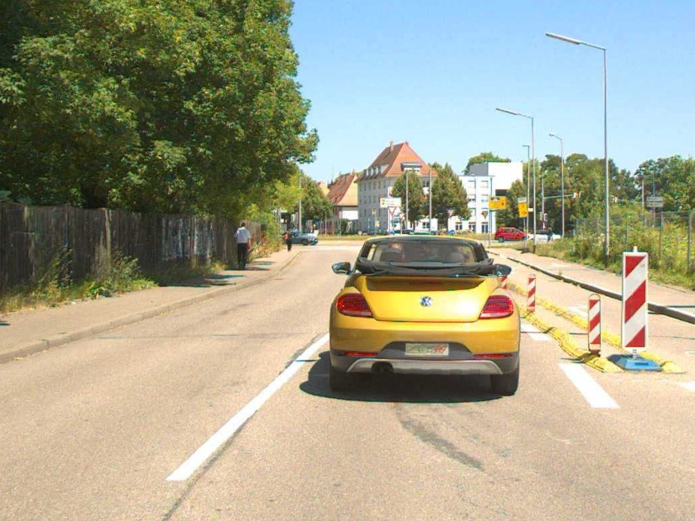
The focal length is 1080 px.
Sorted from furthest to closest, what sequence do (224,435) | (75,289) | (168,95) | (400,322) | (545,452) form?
(168,95) → (75,289) → (400,322) → (224,435) → (545,452)

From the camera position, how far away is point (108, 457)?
7.54 m

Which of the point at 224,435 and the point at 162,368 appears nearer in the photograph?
the point at 224,435

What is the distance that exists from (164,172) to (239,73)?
3080 mm

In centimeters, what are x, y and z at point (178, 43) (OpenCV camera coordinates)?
(-355, -435, 2275)

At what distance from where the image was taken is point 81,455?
7.72 metres

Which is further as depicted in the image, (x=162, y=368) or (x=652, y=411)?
(x=162, y=368)

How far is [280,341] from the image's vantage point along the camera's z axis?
15.3m

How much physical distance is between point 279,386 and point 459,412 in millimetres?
2194

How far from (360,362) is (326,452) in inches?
66.4

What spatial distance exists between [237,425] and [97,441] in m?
1.07

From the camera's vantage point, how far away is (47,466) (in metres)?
7.38

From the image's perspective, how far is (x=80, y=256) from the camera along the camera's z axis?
25533mm

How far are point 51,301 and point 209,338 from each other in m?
6.19

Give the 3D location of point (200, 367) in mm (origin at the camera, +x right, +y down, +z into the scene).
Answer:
(-1671, 1161, 12505)

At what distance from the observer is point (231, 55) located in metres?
28.0

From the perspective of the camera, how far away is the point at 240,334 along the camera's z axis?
1678 centimetres

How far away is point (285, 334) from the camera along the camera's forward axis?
1665 centimetres

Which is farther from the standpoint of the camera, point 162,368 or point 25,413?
point 162,368

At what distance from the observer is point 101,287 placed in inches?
978

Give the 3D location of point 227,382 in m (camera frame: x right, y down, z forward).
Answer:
(-1.22, 1.19, 11.15)

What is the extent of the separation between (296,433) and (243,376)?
10.9 ft

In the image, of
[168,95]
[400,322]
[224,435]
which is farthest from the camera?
[168,95]
